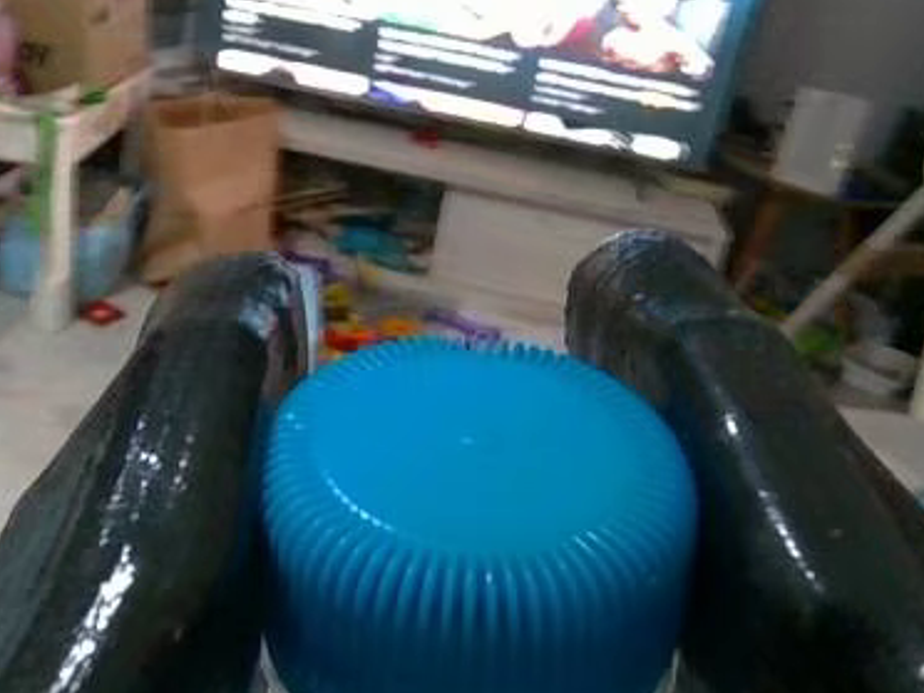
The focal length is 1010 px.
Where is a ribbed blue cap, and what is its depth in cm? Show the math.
Position in the image: (483, 510)
Edge pixels: (274, 562), (689, 562)
Size in pixels = 689 - 274 = 415 px
Physical size ≈ 2.7 cm
Distance = focal length · physical size / size in pixels = 1010 · 2.7 / 415 = 6.6 cm
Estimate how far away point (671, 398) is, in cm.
7.5
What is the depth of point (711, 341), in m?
0.08
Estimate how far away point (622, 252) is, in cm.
9.5
